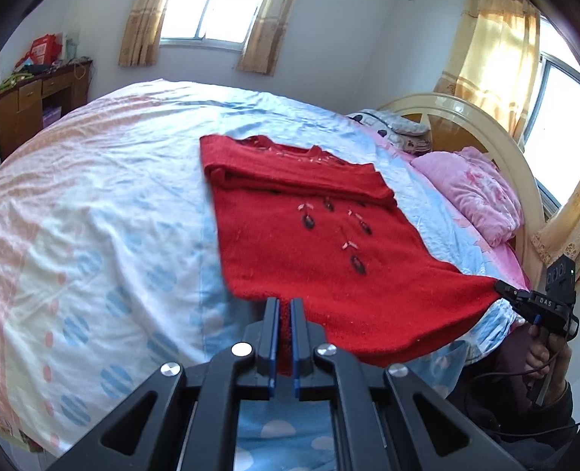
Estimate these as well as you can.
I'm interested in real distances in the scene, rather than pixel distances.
Query: How far apart, point to point, are pixel x=115, y=273 and pixel x=379, y=112?
Result: 162.0 cm.
Query: Tell me which of pixel x=158, y=197 and pixel x=271, y=436 sits nearer to the lens.
Result: Pixel x=271, y=436.
Query: Pixel x=379, y=112 or pixel x=290, y=198: which one is nearer the camera?
Result: Pixel x=290, y=198.
Query: Along the optical axis, what's the offset from pixel x=115, y=273 to pixel x=110, y=158?
Result: 11.7 cm.
Query: What's the distance to pixel x=261, y=117 from the camera position?
Result: 65.2 cm.
Query: Find the distance between pixel x=290, y=198 and pixel x=110, y=158.
Result: 30.1 cm.
Query: Pixel x=261, y=117 to pixel x=158, y=197, how far?
Result: 52.3 cm.
